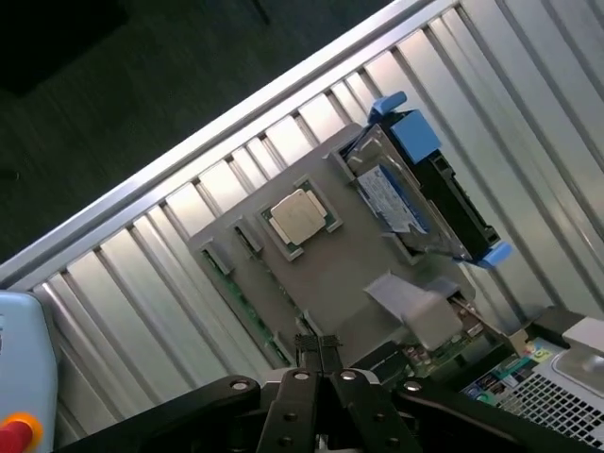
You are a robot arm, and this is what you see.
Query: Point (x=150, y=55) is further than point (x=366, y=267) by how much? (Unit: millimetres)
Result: 825 millimetres.
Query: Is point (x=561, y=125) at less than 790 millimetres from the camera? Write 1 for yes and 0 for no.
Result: 1
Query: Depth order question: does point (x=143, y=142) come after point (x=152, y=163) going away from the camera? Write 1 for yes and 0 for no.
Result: 1
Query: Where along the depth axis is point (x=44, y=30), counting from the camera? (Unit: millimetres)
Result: 1182 millimetres.
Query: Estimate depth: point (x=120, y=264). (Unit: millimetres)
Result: 368 millimetres.
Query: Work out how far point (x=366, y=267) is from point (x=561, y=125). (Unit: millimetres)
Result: 251 millimetres.
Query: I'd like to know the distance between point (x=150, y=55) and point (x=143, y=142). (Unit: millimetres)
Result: 284 millimetres.
